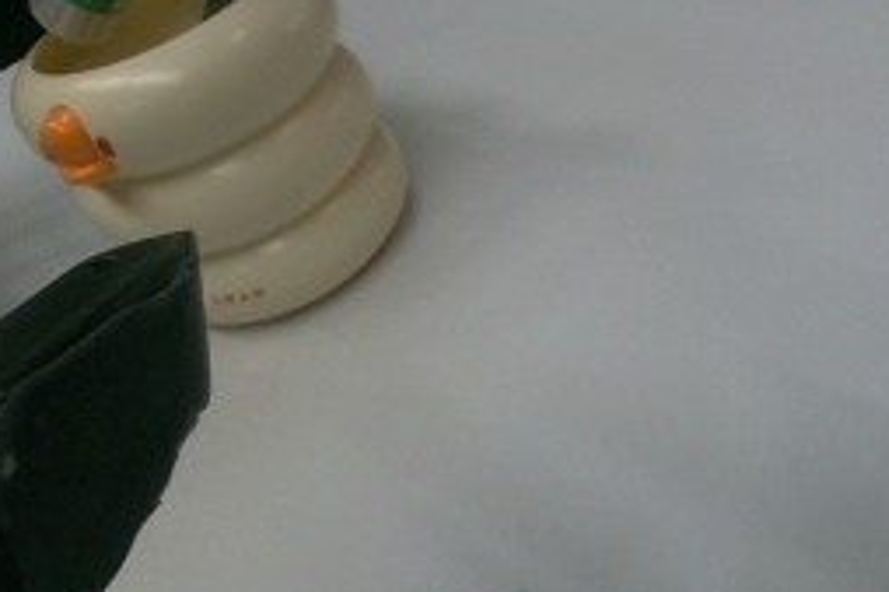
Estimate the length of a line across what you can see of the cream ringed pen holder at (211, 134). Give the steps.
True size ≈ 9.4 cm
Opposite edges: (95, 220), (359, 61)
Size in the image = √((359 - 95)² + (220 - 61)²) = 308 px
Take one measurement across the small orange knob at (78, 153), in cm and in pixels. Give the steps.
True size ≈ 2.1 cm
Opposite edges: (45, 120), (104, 180)
Size in the image = √((104 - 45)² + (180 - 120)²) = 84 px
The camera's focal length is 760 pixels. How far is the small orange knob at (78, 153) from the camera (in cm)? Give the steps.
Depth = focal length · true size / size in the image = 760 · 2.1 / 84 = 19.0 cm
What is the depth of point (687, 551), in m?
0.16
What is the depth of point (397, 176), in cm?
26.8
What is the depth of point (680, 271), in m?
0.23
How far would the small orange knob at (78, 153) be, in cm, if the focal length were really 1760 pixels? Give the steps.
Depth = focal length · true size / size in the image = 1760 · 2.1 / 84 = 44.0 cm
